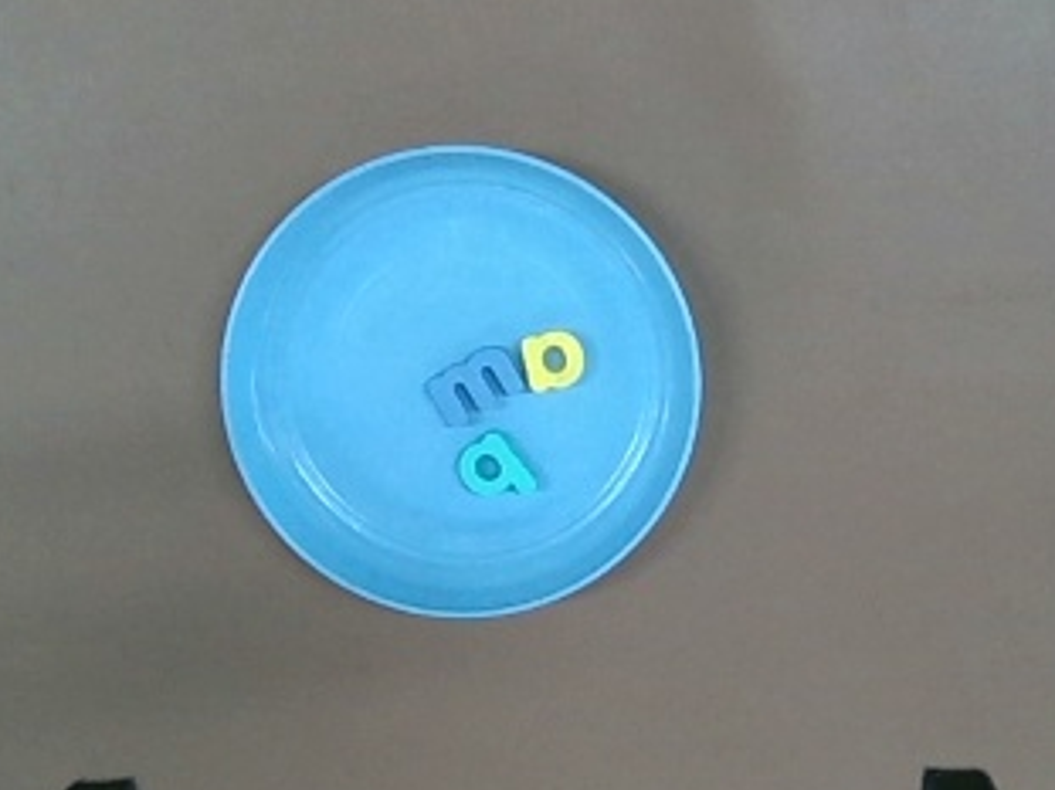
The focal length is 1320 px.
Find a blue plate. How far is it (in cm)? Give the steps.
Location: (323, 439)
Endpoints: (222, 383), (703, 383)
Size in the image = 703 - 222 = 481 px
True size: about 19.9 cm
Depth = focal length * true size / size in the image = 1320 * 19.9 / 481 = 54.6 cm
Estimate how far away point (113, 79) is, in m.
0.552
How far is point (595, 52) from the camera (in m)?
0.554
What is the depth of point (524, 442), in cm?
56.5
